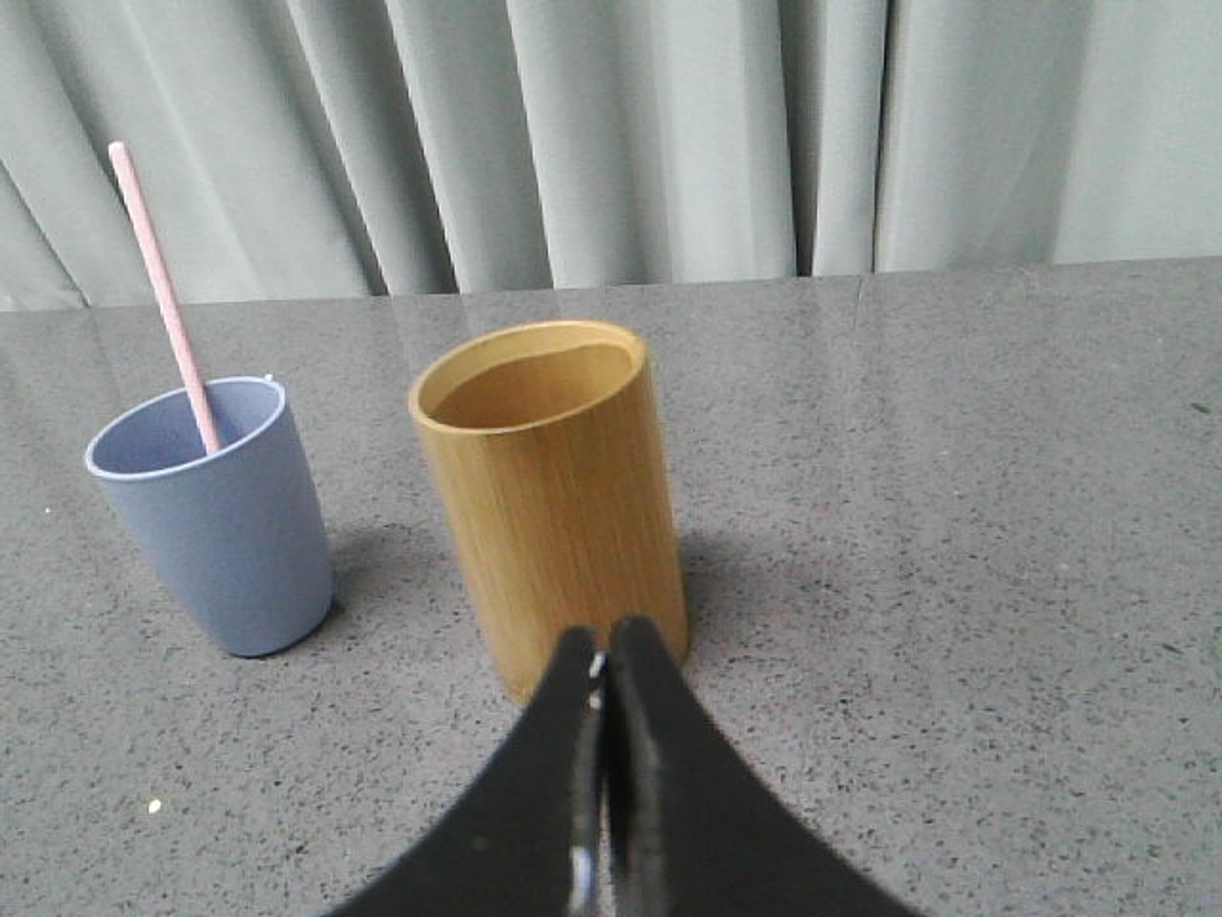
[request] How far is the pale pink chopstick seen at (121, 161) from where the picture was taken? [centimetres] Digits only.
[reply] 39.2
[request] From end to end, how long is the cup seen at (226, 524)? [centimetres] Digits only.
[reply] 11.8
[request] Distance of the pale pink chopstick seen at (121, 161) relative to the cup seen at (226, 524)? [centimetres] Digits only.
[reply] 15.9
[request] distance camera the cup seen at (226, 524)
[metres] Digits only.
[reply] 0.365
